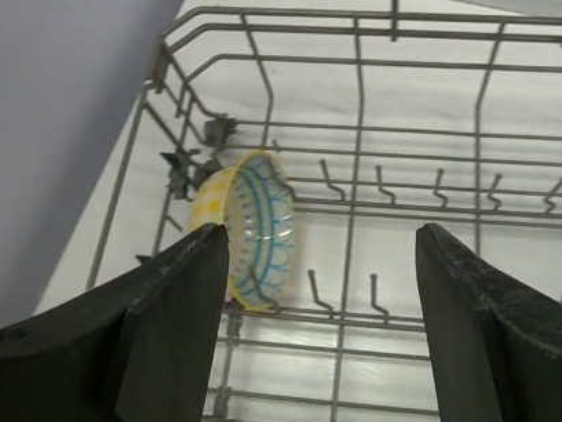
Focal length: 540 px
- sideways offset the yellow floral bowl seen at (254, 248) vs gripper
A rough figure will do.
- Should be 3in left.
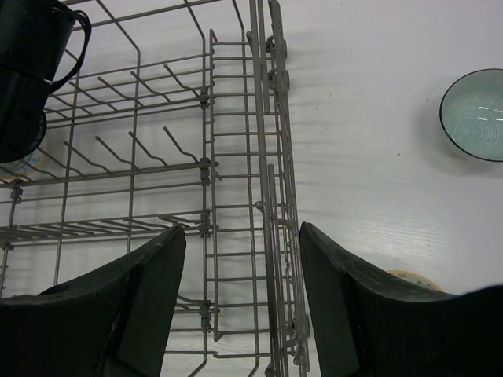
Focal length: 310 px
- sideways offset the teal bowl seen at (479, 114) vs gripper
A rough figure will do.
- Should be 11in right.
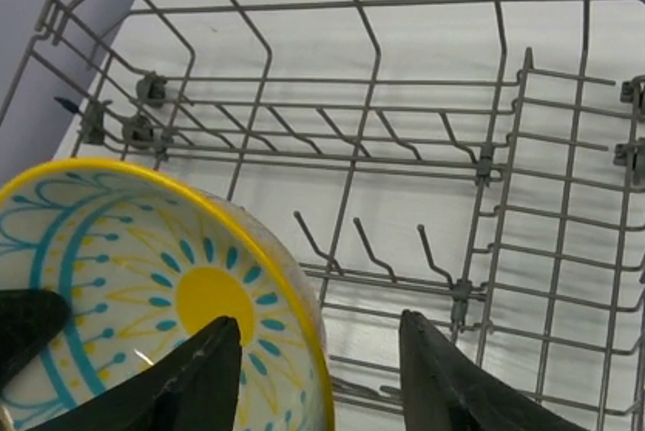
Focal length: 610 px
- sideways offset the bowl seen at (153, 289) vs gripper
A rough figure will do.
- Should be 2in left.
